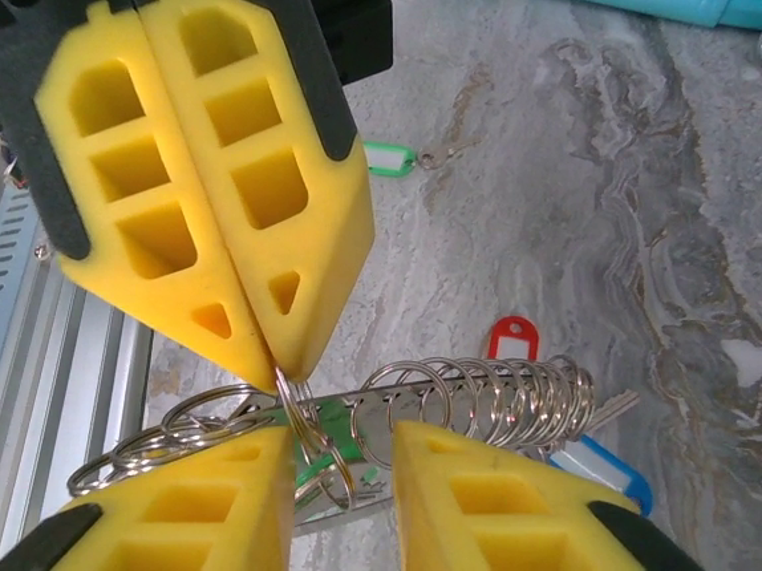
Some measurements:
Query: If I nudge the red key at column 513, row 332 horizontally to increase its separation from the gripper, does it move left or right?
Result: Right
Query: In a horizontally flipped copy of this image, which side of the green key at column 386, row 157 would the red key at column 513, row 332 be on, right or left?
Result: Left
